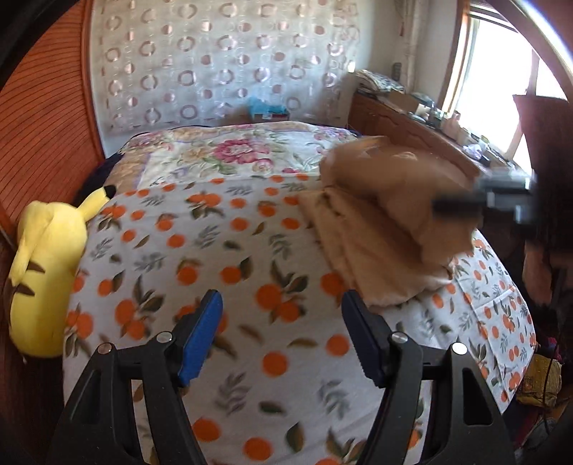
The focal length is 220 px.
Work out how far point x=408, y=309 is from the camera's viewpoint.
Point x=408, y=309 sits 7.6 in from the camera.
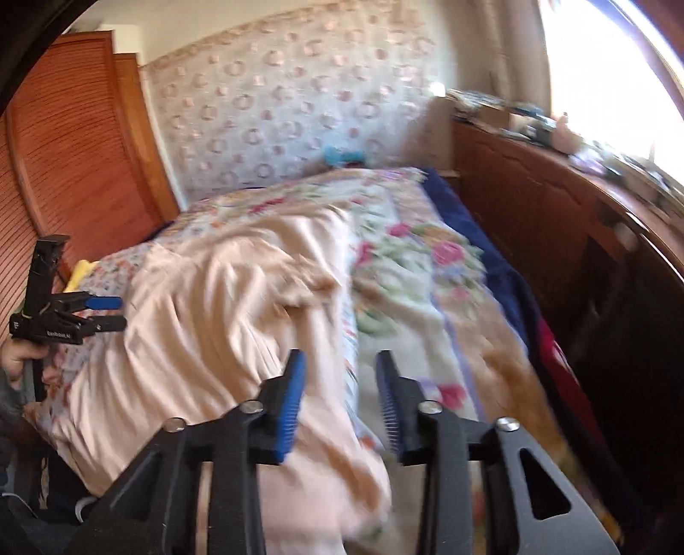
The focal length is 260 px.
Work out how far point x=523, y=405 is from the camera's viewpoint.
Point x=523, y=405 sits 14.7 in from the camera.
